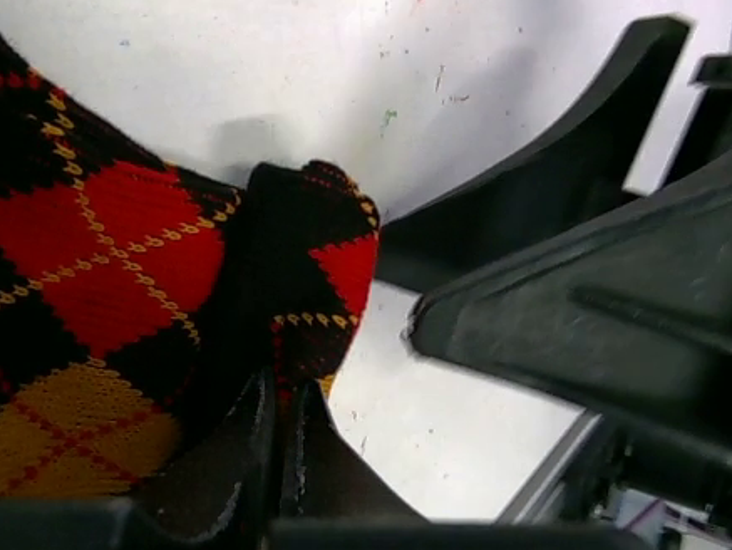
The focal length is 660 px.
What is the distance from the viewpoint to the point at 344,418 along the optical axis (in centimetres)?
21.0

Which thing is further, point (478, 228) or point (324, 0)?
point (478, 228)

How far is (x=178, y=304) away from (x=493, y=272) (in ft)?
0.213

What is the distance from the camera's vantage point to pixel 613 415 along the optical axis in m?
0.147

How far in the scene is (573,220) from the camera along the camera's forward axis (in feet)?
0.687

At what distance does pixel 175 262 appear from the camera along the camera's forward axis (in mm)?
125

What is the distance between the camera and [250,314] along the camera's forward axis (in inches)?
5.22

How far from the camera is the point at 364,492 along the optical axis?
0.265ft

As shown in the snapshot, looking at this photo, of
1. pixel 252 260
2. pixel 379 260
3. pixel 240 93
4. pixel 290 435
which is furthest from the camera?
pixel 379 260

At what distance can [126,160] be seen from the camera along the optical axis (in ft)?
0.388

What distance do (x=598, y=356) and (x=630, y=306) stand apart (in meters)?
0.013

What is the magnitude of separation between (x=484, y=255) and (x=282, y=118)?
0.078m

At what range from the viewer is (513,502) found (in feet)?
1.180

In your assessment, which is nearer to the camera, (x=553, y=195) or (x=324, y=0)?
(x=324, y=0)

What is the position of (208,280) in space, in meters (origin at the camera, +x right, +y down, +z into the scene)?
(-0.032, 0.001, 0.131)

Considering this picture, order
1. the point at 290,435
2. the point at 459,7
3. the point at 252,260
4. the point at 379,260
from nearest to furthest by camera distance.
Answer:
1. the point at 290,435
2. the point at 252,260
3. the point at 379,260
4. the point at 459,7

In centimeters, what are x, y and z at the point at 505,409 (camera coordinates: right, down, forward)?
(6.7, 6.6, 32.2)

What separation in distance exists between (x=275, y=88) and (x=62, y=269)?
7.4 cm

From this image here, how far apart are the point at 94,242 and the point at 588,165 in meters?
0.150

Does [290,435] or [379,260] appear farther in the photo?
[379,260]

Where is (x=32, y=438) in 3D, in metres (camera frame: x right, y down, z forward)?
(-0.060, 0.029, 0.112)

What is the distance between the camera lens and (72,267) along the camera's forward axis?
0.113 m
